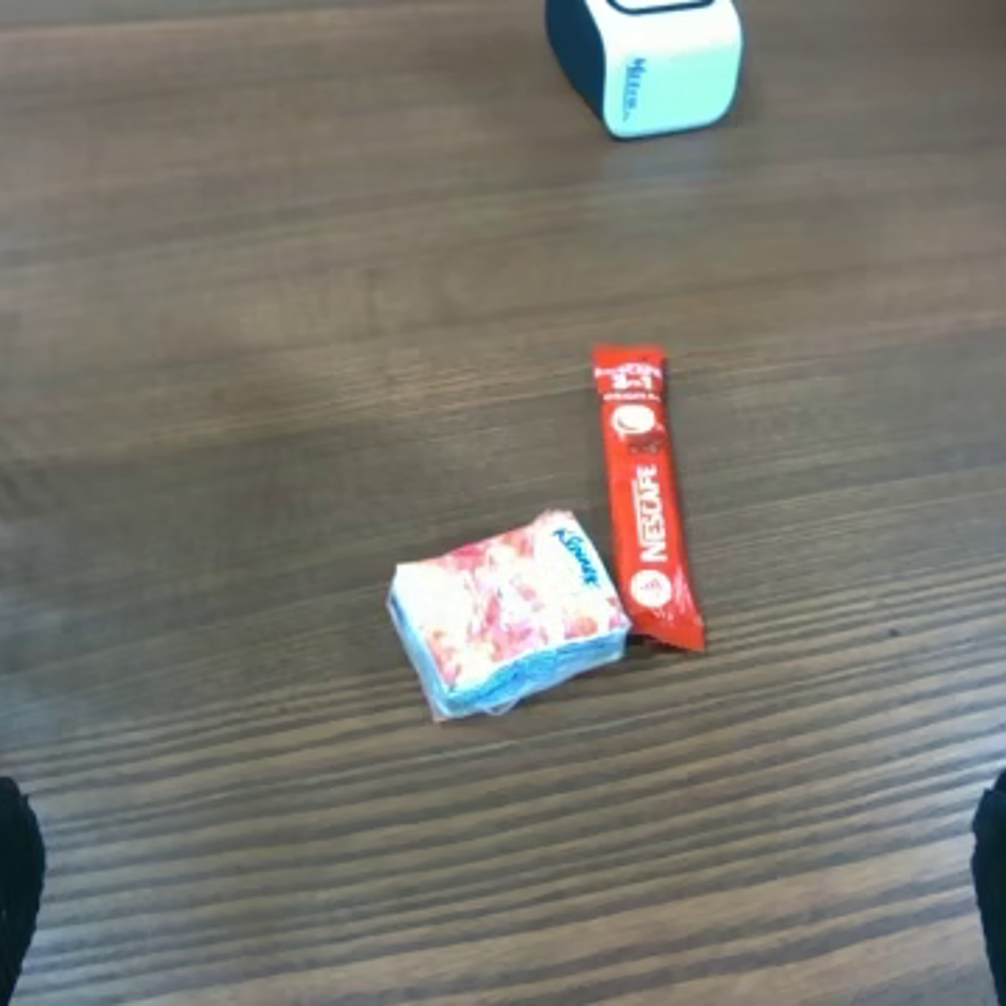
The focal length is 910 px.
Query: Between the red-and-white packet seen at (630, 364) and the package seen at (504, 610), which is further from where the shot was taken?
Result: red-and-white packet
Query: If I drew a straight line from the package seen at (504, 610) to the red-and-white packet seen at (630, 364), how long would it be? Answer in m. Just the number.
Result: 0.152
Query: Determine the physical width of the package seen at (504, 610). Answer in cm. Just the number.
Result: 7.1
